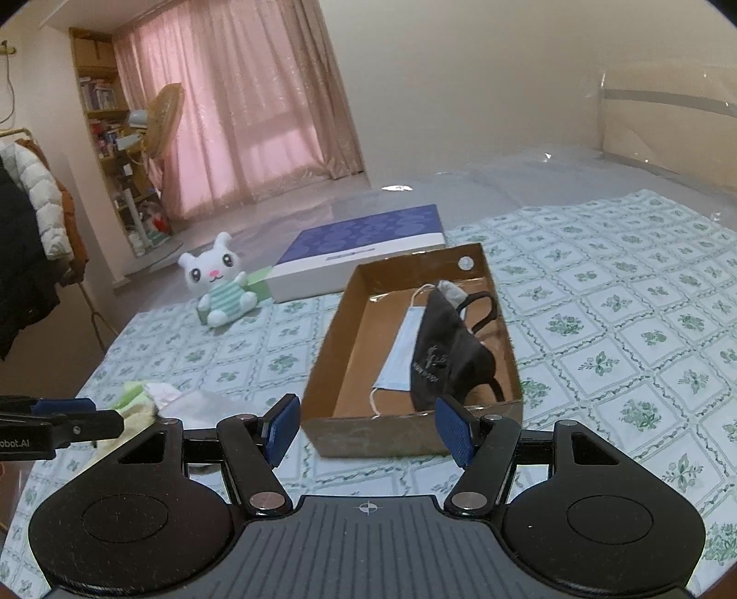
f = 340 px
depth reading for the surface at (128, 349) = 69.2 cm
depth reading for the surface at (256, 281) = 72.0 cm
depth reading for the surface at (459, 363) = 30.9 cm
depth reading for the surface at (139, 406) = 43.2 cm
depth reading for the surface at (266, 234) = 119.4 cm
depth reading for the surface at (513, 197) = 89.1 cm
